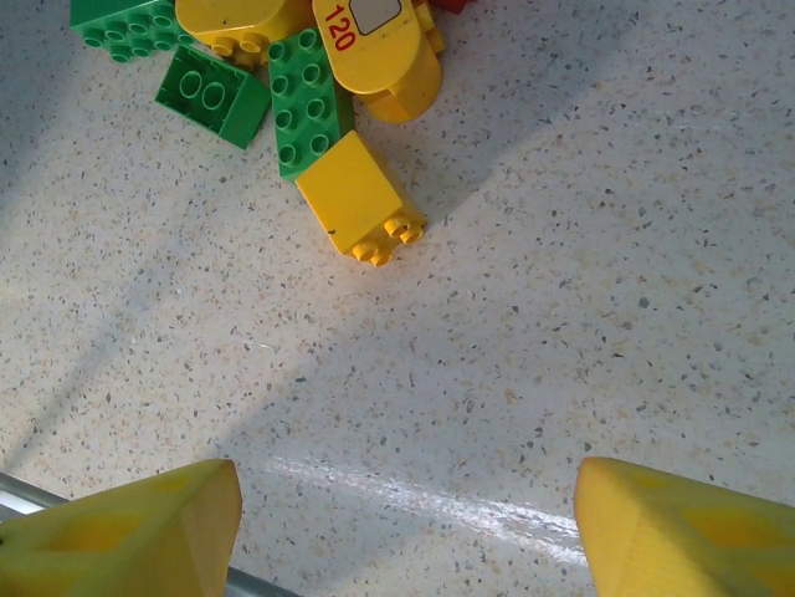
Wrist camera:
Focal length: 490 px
Question: Which way must you shift to be aligned with the yellow block at (x=359, y=197): left or right?
Answer: That's left.

Question: Estimate how much forward motion is left before the fingertips draw level with the yellow block at (x=359, y=197). (Unit: cm)
Answer: About 11.6cm, forward only.

